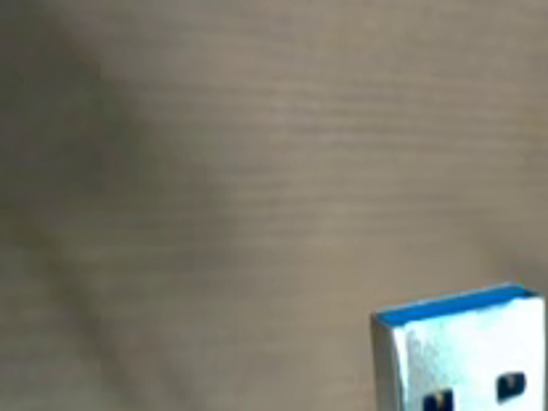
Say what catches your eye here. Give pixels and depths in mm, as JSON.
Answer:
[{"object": "black USB plug", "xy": [464, 391], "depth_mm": 64}]

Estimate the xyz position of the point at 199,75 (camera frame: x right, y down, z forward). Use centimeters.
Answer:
(-1.3, -2.5, 17.8)

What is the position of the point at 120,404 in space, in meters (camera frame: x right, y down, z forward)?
(-0.027, 0.037, 0.163)

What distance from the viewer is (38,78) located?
16.3 cm

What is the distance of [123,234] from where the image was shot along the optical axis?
167 millimetres

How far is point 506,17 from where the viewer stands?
0.22m

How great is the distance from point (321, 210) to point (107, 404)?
0.06 m

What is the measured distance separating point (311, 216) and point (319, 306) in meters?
0.02

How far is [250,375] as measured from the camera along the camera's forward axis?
0.577 feet

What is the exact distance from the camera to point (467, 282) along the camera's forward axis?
0.21 m

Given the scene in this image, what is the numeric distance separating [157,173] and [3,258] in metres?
0.03

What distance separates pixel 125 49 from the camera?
171mm

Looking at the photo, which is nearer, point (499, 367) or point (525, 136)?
point (499, 367)

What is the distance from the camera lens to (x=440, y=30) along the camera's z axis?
0.688 feet

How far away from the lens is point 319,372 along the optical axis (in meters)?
0.18

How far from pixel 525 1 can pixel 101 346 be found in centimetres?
14.0
